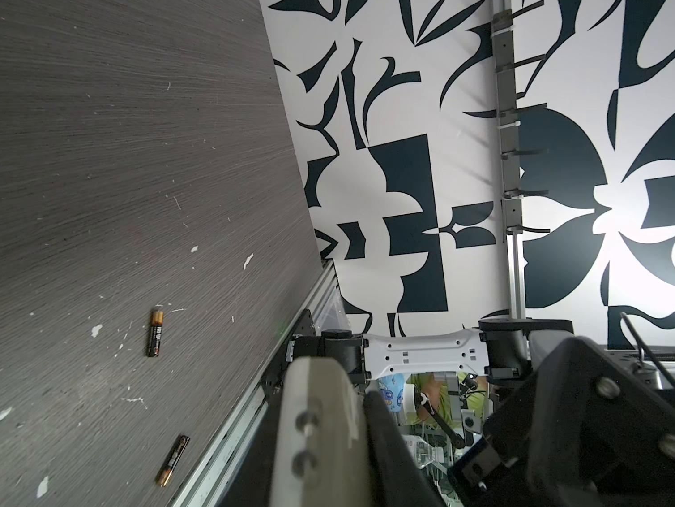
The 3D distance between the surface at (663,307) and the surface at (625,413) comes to 793 mm.
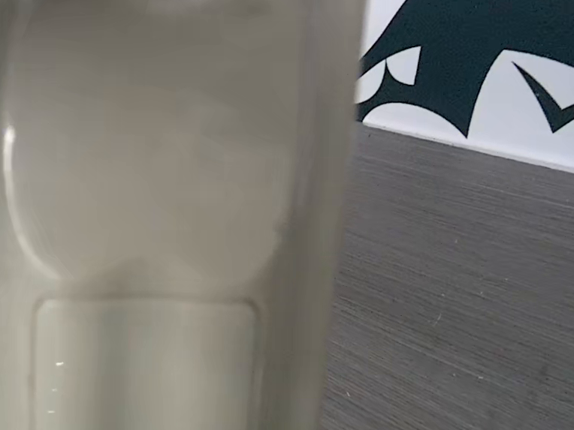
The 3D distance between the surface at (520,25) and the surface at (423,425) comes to 319 mm.
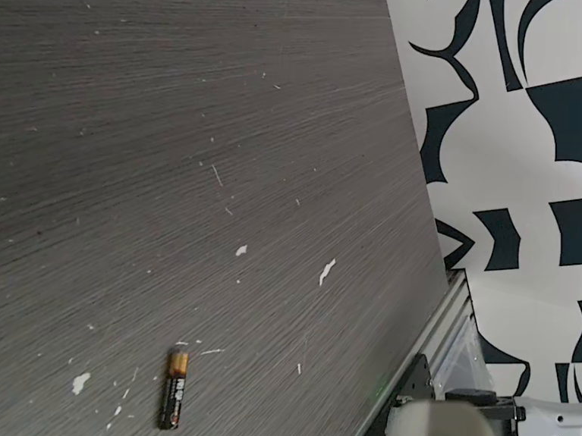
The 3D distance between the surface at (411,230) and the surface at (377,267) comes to 110 mm.
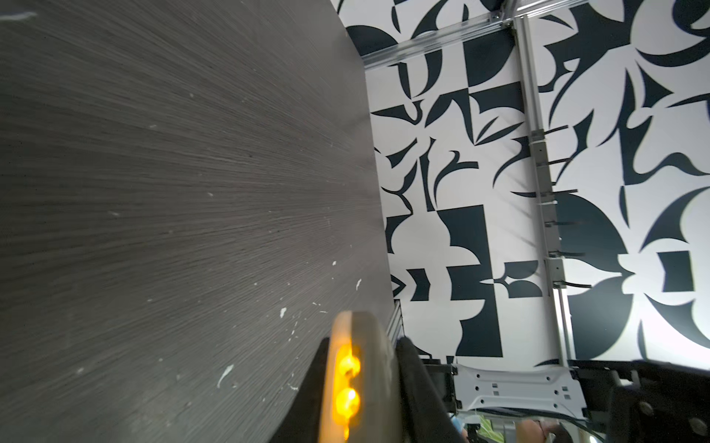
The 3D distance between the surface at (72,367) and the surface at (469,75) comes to 877 mm.
